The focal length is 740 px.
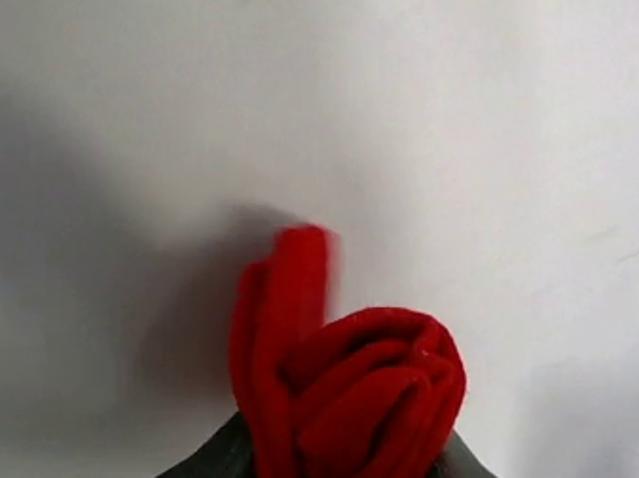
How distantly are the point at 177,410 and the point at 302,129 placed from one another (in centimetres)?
7.4

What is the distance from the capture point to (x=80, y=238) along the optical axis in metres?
0.139

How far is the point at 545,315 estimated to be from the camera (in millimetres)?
261

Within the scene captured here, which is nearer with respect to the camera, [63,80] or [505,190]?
[63,80]

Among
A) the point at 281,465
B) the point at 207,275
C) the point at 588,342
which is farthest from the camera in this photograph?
the point at 588,342

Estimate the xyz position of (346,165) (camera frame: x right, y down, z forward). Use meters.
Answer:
(0.006, -0.016, 0.166)

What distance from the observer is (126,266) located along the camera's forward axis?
0.148 metres

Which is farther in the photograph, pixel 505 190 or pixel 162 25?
pixel 505 190

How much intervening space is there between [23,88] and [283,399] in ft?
0.209

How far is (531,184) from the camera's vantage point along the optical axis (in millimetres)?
211

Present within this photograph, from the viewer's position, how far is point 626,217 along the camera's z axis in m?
0.255

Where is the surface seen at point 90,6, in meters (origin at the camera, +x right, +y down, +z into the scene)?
(-0.034, -0.034, 0.118)

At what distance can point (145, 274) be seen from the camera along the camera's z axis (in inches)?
5.94

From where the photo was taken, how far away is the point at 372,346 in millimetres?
130

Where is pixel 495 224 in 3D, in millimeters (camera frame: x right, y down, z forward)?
(51, -4, 212)

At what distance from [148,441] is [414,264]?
82 millimetres

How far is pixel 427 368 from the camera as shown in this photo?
0.125 meters

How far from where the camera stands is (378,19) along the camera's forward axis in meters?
0.149

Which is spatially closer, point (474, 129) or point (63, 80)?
point (63, 80)

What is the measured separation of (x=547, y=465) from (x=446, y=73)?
10.01 inches

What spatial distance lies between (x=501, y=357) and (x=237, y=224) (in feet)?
0.456

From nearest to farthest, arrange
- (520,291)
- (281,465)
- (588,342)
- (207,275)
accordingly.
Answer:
(281,465) → (207,275) → (520,291) → (588,342)
